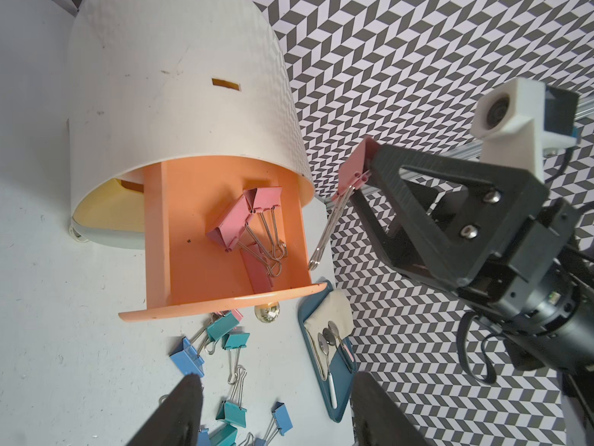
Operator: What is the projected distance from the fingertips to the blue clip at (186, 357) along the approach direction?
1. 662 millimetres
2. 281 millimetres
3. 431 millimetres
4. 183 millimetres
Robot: 4
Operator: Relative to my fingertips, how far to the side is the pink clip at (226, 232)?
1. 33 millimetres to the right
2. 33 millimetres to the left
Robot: 2
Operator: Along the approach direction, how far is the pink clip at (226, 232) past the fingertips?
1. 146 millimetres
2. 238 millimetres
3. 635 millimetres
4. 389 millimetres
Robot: 1
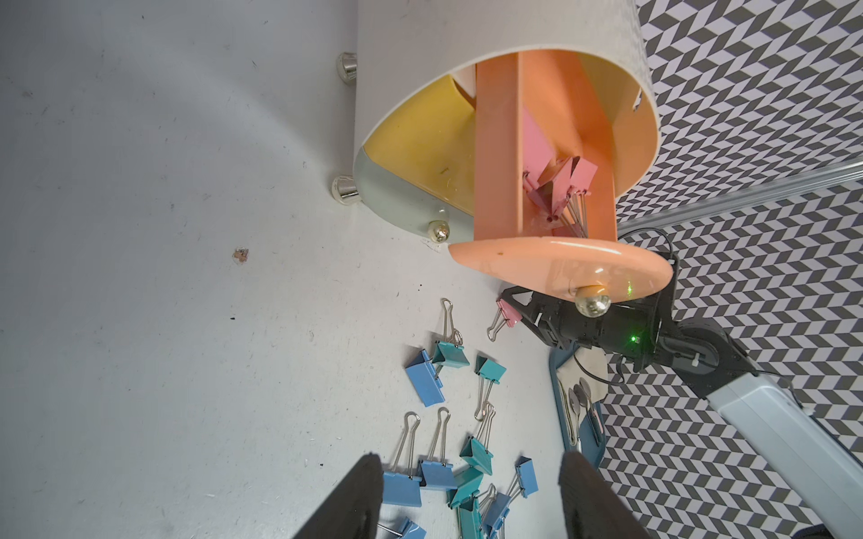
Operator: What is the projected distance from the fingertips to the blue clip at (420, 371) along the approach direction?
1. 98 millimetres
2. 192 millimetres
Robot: 2
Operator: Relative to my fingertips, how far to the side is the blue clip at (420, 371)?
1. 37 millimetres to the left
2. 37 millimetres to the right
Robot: 1
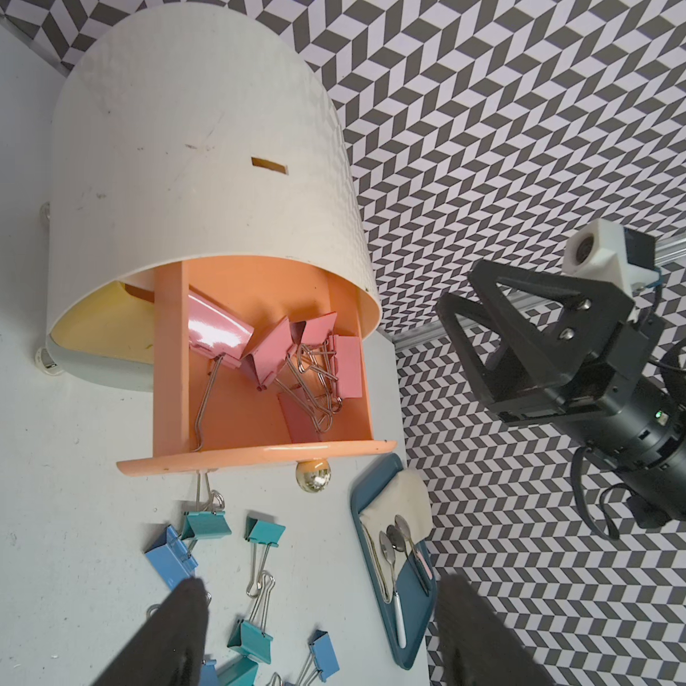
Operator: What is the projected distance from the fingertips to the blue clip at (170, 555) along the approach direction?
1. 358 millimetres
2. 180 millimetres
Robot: 2
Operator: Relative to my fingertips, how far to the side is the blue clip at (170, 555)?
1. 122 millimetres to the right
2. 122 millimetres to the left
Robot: 2
